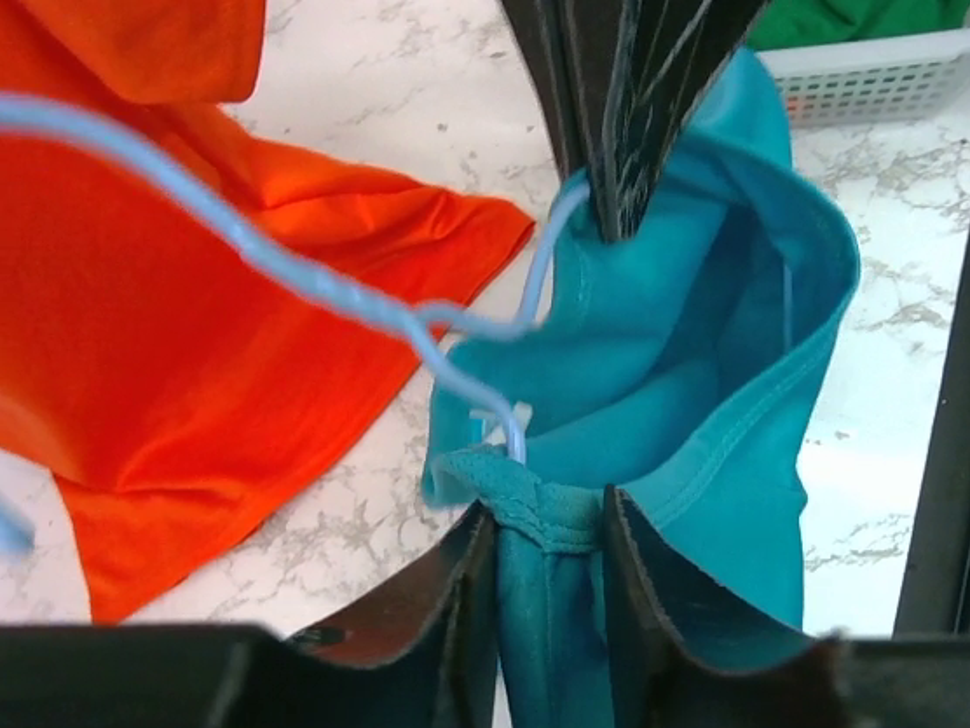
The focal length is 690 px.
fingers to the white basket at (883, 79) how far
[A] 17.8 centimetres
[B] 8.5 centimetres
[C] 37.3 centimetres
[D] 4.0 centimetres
[C] 37.3 centimetres
